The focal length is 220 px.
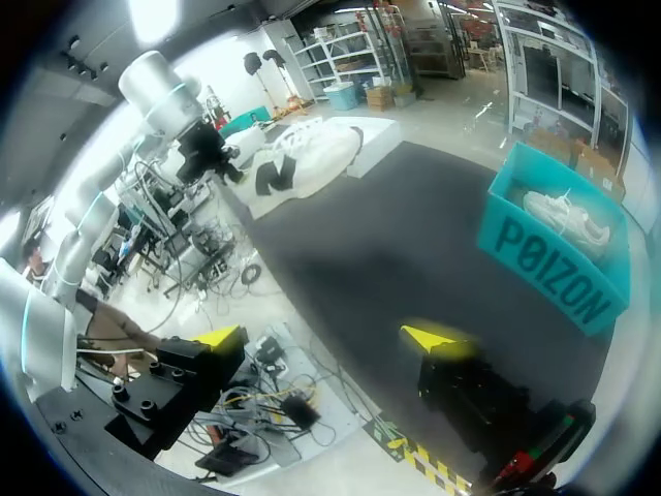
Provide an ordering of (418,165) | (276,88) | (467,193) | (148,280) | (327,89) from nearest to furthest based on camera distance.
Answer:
(467,193), (418,165), (148,280), (327,89), (276,88)

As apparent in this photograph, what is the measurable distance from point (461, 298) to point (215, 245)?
214.2cm

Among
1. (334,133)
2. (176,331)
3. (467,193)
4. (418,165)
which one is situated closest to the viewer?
(334,133)

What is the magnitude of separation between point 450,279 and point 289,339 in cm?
99.0

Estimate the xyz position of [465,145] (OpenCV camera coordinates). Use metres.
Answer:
(1.474, -1.083, 1.729)

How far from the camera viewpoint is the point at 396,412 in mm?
292

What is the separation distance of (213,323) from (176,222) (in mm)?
1341

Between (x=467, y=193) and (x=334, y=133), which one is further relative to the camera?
(x=467, y=193)

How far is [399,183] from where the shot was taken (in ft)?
2.057

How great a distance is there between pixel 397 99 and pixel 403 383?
359.6cm

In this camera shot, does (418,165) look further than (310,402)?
No

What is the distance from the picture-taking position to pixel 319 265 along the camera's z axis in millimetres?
552

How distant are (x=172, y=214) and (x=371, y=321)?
2528 millimetres

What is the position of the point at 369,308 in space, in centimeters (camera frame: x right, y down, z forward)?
(9.5, 12.3, 43.5)

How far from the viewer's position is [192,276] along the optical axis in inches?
75.05

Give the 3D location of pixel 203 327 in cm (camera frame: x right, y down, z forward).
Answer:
(-101.0, 65.5, 156.3)

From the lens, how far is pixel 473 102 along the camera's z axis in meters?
2.247

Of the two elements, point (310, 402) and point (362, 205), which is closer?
point (362, 205)

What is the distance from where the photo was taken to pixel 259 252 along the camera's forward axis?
668 millimetres

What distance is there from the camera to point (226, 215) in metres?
2.444

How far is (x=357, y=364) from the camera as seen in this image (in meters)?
0.374

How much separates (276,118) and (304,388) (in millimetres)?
4906

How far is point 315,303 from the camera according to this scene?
1.605ft
